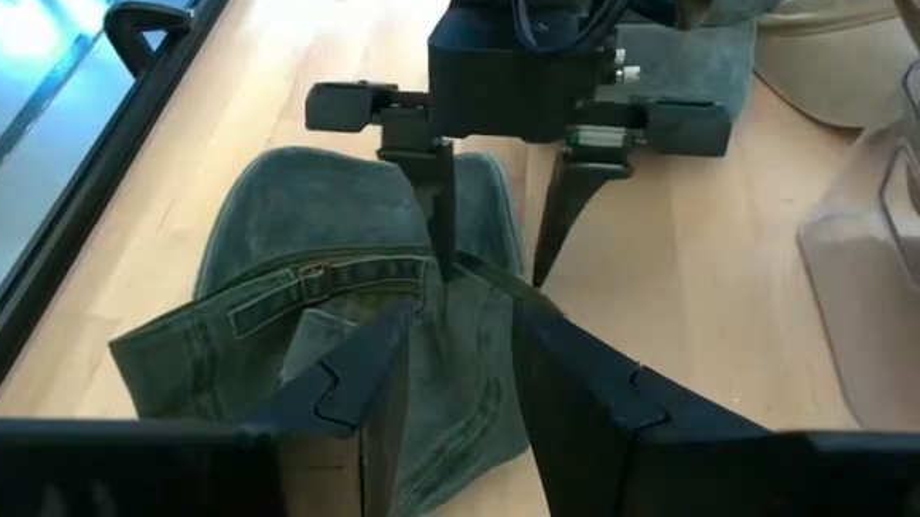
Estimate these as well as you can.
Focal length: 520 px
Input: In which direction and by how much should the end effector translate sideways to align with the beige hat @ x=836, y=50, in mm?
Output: Right 281 mm.
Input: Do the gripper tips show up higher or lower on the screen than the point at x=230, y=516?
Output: Higher.
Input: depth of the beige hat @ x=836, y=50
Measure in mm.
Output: 353 mm.
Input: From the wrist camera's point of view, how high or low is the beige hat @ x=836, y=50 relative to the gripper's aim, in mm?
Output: Up 56 mm.
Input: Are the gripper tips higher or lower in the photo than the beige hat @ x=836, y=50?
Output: Lower.
